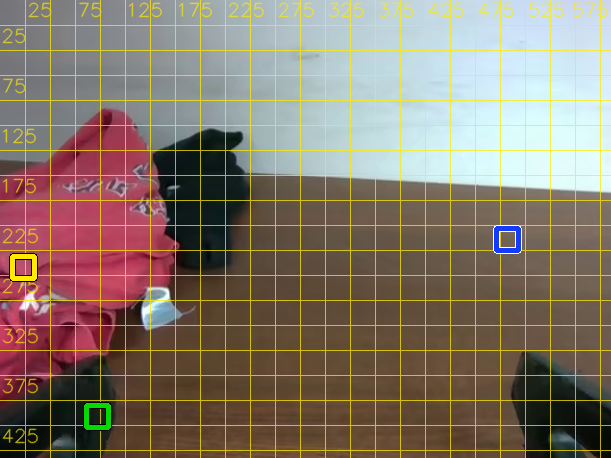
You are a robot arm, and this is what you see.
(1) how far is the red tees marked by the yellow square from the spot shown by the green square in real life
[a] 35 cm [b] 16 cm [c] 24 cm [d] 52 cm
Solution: [c]
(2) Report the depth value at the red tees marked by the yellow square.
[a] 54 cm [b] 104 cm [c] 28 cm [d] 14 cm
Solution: [c]
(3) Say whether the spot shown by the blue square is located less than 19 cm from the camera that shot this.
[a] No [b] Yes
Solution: [a]
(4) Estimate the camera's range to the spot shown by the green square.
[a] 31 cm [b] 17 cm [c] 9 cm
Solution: [c]
